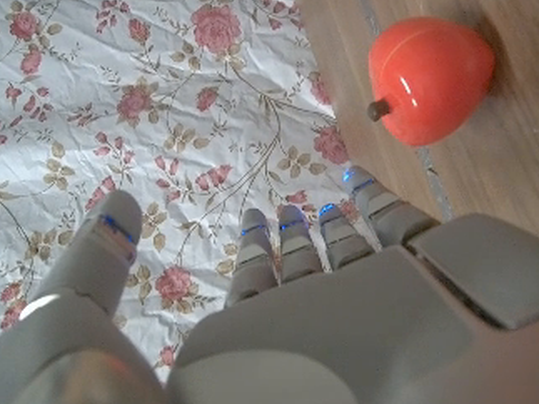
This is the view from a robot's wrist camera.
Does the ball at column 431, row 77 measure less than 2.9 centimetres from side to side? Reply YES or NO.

NO

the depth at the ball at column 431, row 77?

167 millimetres

